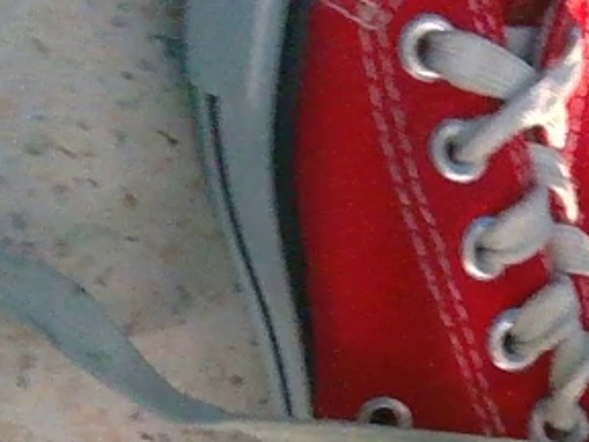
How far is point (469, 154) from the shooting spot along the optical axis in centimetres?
11.9

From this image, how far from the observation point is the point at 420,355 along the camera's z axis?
4.66 inches

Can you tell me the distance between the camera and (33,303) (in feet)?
0.417

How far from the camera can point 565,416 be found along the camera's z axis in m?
0.120

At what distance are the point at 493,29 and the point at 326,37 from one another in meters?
0.028

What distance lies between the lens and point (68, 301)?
13.0cm

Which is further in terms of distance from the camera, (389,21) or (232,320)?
(232,320)

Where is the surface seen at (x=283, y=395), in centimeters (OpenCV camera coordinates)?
(-0.2, 3.2, 14.7)

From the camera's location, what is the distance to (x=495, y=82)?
0.398 ft

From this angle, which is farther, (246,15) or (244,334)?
(244,334)

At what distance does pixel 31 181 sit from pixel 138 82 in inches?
0.92

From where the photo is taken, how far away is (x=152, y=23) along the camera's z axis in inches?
5.38

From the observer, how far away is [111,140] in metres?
0.134

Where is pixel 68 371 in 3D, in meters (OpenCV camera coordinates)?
(-0.035, 0.024, 0.131)

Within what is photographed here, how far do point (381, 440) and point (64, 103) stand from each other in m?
0.070

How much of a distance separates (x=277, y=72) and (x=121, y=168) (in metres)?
0.033

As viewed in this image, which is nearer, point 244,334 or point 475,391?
point 475,391

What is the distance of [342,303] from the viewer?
0.392 ft

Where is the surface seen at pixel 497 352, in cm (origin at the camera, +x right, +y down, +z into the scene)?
(3.2, 2.0, 12.0)

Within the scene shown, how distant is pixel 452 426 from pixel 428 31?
0.196 ft
